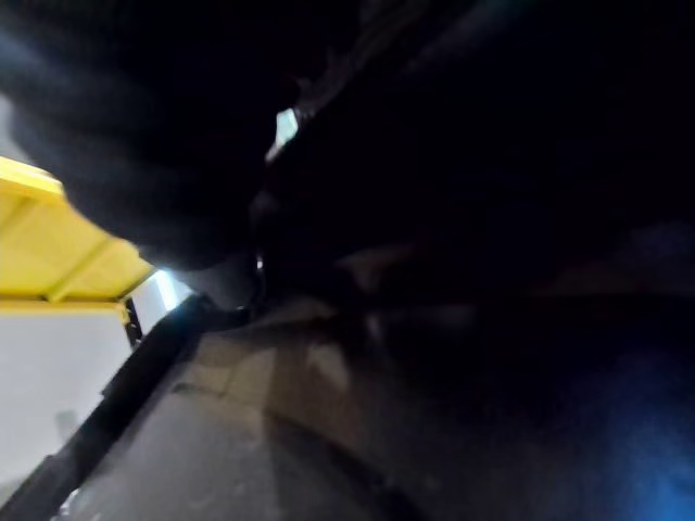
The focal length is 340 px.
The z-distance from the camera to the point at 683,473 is 11.1 cm.
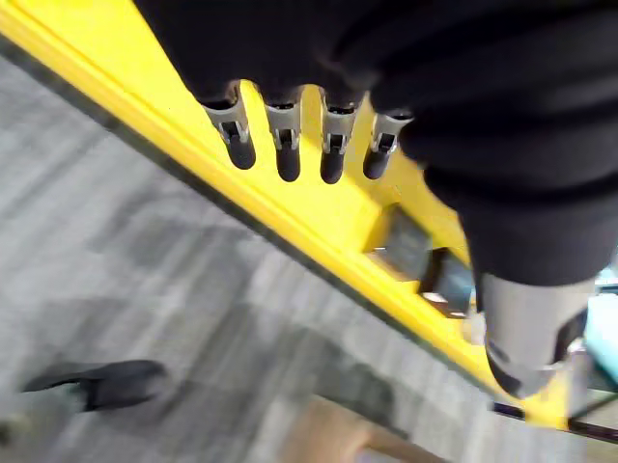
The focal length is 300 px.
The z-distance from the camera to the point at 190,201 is 64.7 cm.
